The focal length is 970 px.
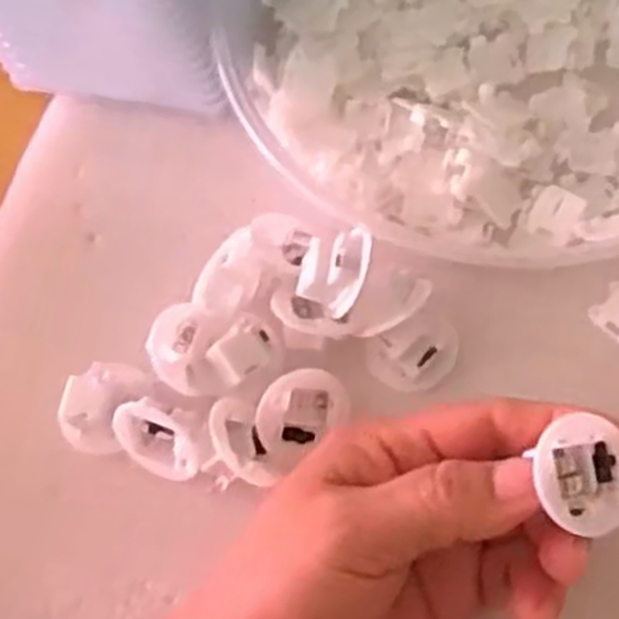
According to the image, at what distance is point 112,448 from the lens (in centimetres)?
34.6

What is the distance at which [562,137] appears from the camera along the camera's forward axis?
370mm

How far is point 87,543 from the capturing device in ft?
1.107

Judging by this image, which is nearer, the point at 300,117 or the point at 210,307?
the point at 210,307

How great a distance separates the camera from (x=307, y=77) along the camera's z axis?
382mm

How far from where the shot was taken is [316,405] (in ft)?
1.112

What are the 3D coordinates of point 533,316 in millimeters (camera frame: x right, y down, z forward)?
(81, 3, 346)

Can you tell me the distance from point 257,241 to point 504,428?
0.118m

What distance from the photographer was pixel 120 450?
0.344 m

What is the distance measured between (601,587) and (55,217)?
243 mm

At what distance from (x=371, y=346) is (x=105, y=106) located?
0.164 m

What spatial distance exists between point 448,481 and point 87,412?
0.136m

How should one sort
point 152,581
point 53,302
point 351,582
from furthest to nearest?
point 53,302, point 152,581, point 351,582

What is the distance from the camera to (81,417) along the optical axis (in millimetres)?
334

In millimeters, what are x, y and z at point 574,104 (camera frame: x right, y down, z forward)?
(103, -80, 372)

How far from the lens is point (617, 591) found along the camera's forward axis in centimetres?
31.2

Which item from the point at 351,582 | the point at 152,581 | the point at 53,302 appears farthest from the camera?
the point at 53,302

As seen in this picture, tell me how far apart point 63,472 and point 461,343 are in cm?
14.6

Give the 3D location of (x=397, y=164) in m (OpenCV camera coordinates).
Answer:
(0.033, -0.054, 0.360)

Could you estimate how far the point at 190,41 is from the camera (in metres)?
0.374

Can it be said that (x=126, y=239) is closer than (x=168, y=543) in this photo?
No

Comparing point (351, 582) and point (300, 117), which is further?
point (300, 117)
